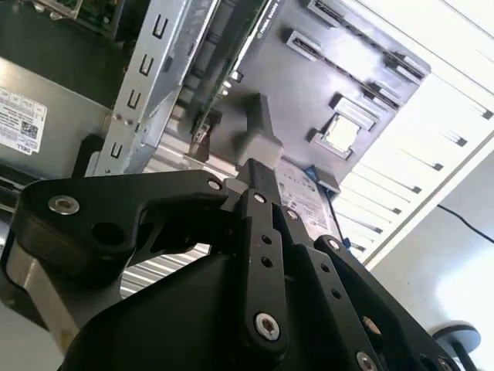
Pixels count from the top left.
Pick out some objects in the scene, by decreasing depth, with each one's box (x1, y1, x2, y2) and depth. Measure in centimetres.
green circuit board: [57, 0, 124, 33], 29.5 cm
open metal computer case: [0, 0, 430, 209], 20.7 cm

